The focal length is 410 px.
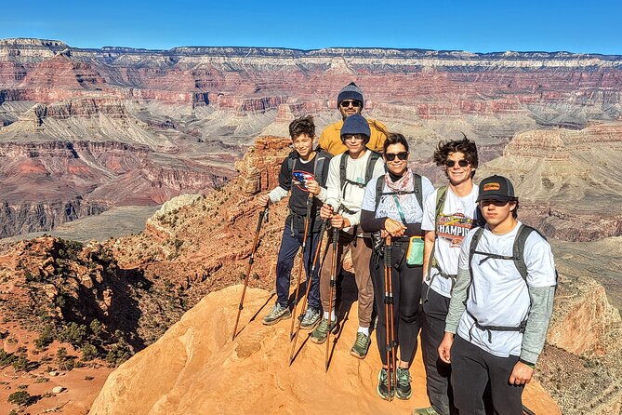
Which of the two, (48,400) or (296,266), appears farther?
(296,266)

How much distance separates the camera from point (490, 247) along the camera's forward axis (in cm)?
423

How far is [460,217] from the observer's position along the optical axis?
5.11 m

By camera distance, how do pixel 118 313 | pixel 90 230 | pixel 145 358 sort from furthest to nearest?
pixel 90 230, pixel 118 313, pixel 145 358

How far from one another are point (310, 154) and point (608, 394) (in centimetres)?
2032

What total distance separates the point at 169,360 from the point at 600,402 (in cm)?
1942

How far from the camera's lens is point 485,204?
13.8ft

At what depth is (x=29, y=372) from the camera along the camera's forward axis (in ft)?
41.7

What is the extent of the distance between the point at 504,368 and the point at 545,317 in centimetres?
73

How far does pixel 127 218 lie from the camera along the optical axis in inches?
3031

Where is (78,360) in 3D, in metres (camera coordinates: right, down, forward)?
(-7.96, 5.24, 14.01)

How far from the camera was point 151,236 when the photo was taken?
102 feet

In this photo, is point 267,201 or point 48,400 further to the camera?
point 48,400

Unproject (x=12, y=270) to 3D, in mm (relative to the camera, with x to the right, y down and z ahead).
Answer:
(-13438, 2826, 18422)

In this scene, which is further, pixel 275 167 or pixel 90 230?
pixel 90 230

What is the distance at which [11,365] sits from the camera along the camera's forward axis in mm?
12984

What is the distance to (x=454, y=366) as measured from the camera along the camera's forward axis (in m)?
4.65

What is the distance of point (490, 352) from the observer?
431 cm

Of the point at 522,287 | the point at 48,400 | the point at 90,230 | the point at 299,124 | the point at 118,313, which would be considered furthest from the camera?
the point at 90,230

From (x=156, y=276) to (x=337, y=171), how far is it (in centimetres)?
2154

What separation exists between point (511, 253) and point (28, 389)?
44.2ft

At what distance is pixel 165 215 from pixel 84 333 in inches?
636

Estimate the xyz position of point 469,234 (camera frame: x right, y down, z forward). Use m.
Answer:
(1.74, 0.30, 4.50)
